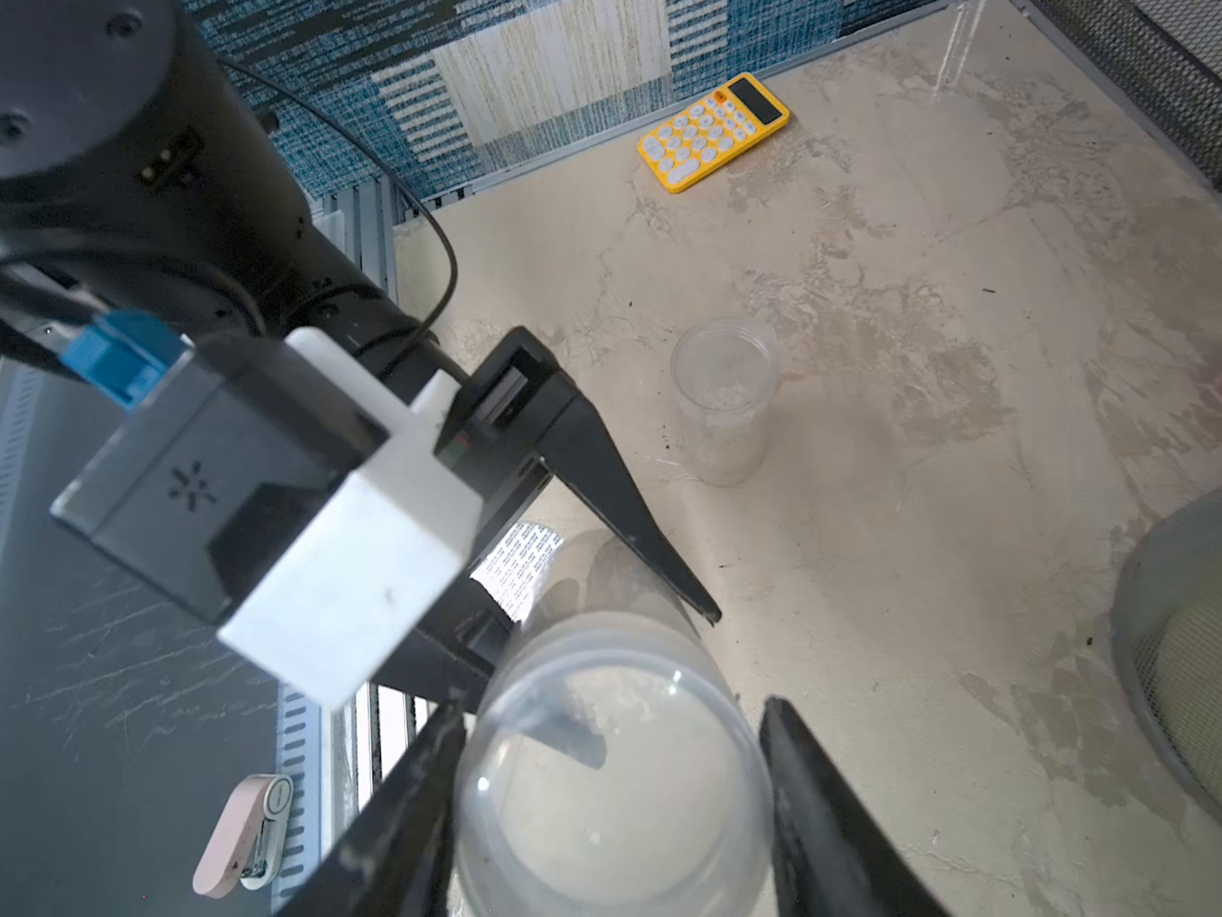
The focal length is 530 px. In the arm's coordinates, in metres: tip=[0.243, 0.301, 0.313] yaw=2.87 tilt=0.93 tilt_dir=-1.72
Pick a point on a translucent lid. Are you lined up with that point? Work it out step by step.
Translucent lid: at (611, 790)
Spot straight below the gripper: (612, 744)
Offset right in the image ~ 0.001 m
Offset up in the image ~ -0.006 m
Image right, in the arm's axes = (cos(yaw), sin(yaw)) = (cos(2.87), sin(2.87)) = (-0.963, 0.268)
Image up, in the arm's axes = (-sin(yaw), cos(yaw)) = (-0.268, -0.963)
Move = offset right * image right + offset up * image up = 0.001 * (-0.963, 0.268) + (-0.006) * (-0.268, -0.963) = (0.001, 0.006) m
New position = tip + move = (0.243, 0.301) + (0.001, 0.006) = (0.244, 0.307) m
Length of the move = sqrt(0.001**2 + 0.006**2) = 0.006 m
Lined up (within 0.02 m)? 0.006 < 0.02, so yes
